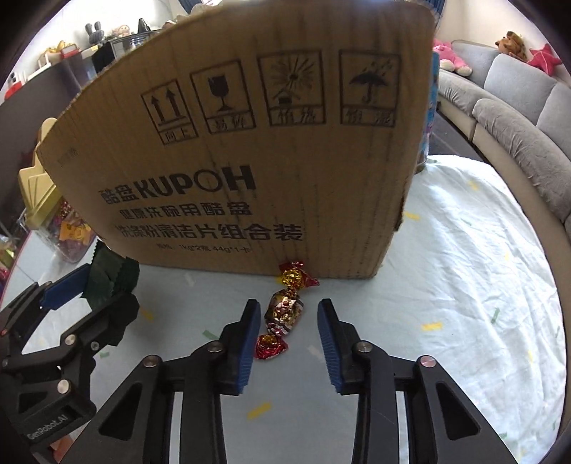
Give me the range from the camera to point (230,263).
14.0 centimetres
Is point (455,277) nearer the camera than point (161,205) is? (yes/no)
no
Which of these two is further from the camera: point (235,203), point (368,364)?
point (235,203)
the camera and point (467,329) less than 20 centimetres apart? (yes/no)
yes
